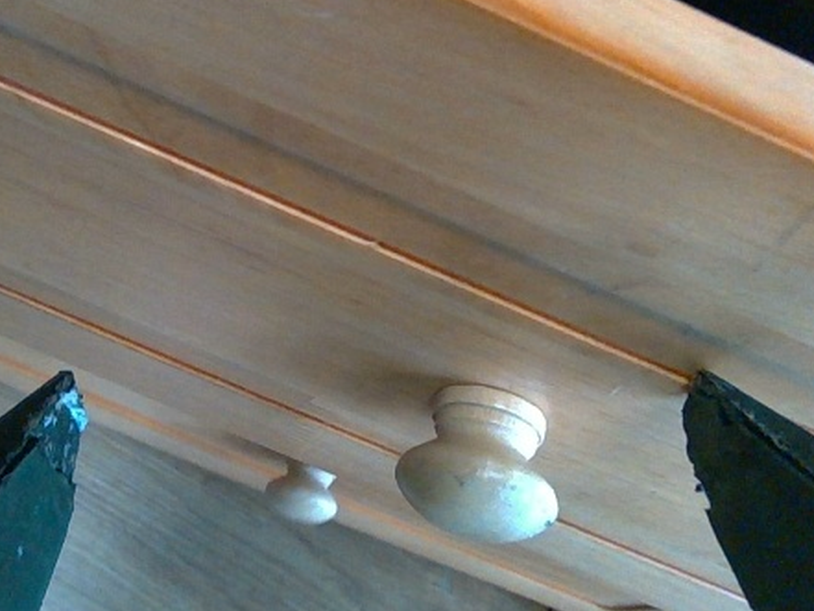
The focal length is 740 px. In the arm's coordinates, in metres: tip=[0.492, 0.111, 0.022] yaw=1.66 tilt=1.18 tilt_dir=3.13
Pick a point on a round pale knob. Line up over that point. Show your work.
Round pale knob: at (467, 482)
Going straight down, the gripper lands at: (369, 389)
Offset right in the image ≈ 0.016 m
Offset up in the image ≈ -0.009 m
Image right, in the arm's axes = (cos(yaw), sin(yaw)) = (cos(1.66), sin(1.66)) = (-0.089, 0.996)
Image up, in the arm's axes = (-sin(yaw), cos(yaw)) = (-0.996, -0.089)
Move = offset right × image right + offset up × image up = 0.016 × (-0.089, 0.996) + (-0.009) × (-0.996, -0.089) = (0.008, 0.017) m
New position = tip + move = (0.492, 0.111) + (0.008, 0.017) = (0.500, 0.128) m
Length of the move = √(0.008² + 0.017²) = 0.019 m
Lined up before moving (within 0.02 m)? 0.019 < 0.02, so yes
